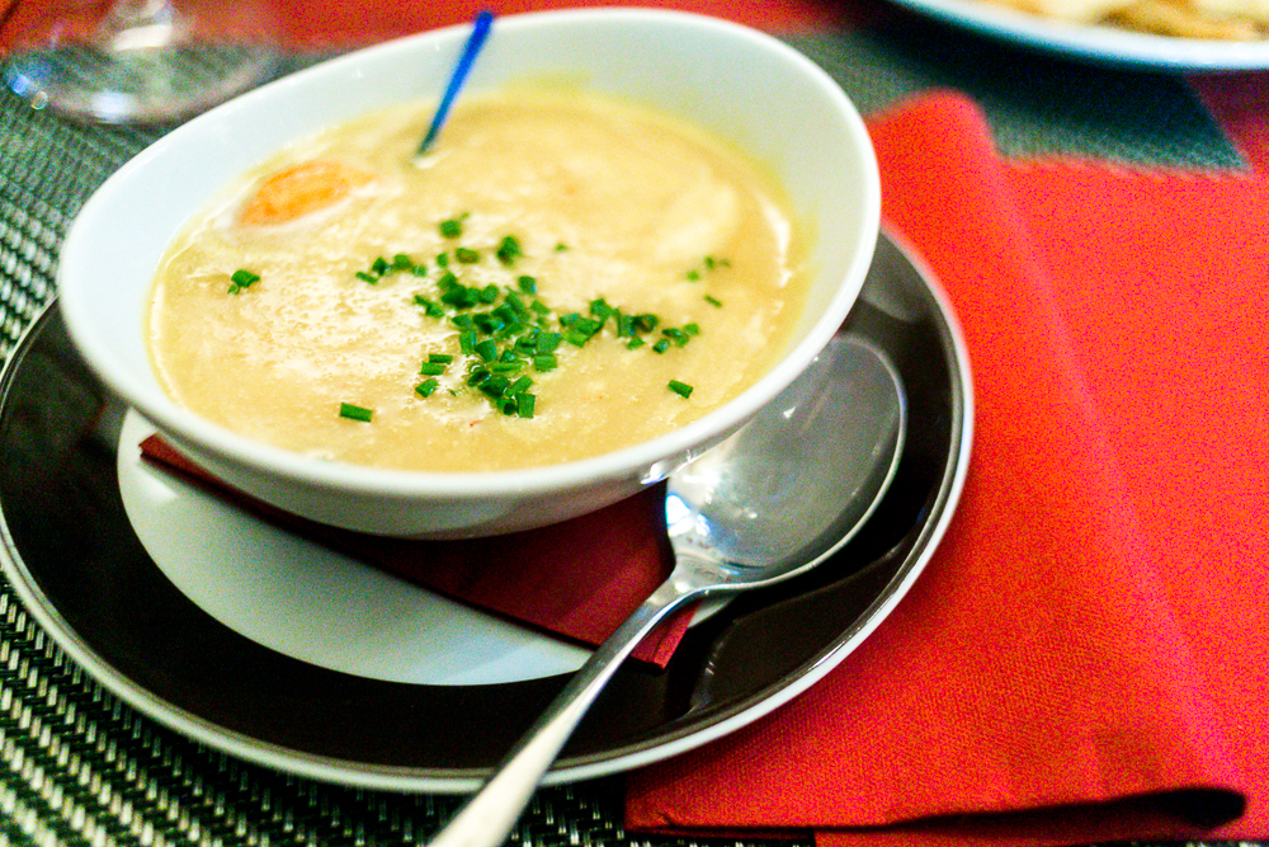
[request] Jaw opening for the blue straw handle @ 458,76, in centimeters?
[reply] approximately 0.3 centimetres
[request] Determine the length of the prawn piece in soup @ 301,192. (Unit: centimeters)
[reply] approximately 2.8 centimetres
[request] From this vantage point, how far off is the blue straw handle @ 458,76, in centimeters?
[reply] approximately 27.1 centimetres
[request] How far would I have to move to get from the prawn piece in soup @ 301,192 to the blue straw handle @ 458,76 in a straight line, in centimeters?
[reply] approximately 5.0 centimetres
